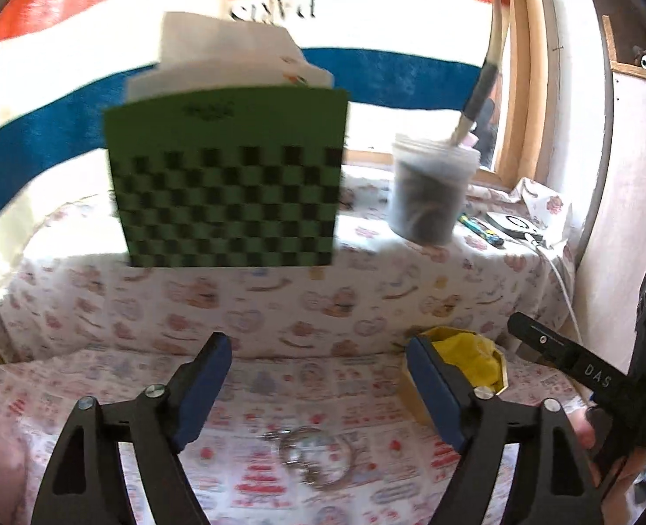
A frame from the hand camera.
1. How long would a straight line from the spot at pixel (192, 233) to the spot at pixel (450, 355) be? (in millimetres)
300 mm
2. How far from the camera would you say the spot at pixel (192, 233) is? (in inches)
7.1 in
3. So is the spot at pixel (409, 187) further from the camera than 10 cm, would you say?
Yep
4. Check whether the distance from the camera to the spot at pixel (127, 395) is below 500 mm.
Yep
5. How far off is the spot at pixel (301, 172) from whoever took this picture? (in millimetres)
168 mm
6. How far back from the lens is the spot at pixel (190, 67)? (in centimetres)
13.3 cm
